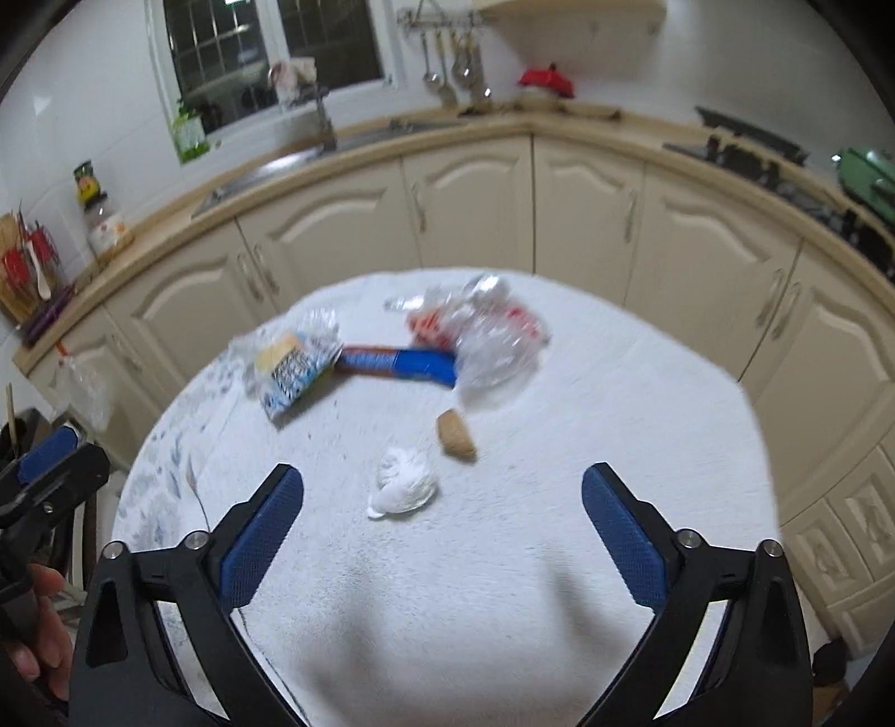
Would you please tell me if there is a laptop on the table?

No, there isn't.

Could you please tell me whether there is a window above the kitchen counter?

Yes, there is a window on the wall above the counter.

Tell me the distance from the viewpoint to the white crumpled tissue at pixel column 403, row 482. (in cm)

18.3 cm.

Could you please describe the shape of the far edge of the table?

The far edge of the table is rounded.

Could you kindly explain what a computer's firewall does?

A firewall monitors network traffic and blocks connections that its rules don't allow.

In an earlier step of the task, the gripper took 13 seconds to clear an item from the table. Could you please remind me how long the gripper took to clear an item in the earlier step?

The gripper took 13 seconds to clear the item.

